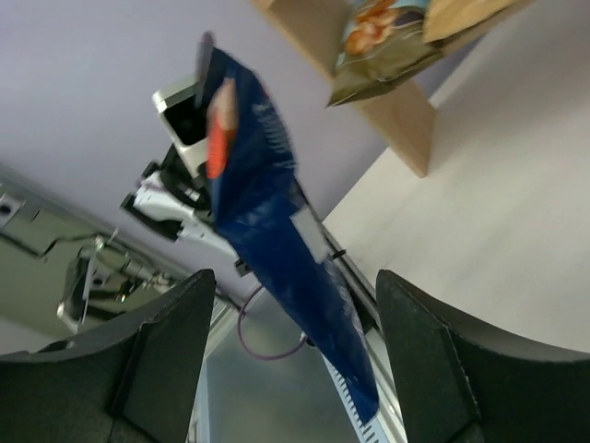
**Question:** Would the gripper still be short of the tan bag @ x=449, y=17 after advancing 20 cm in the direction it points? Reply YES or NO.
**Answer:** YES

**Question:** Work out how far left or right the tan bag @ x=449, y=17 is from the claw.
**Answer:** 0.184 m to the right

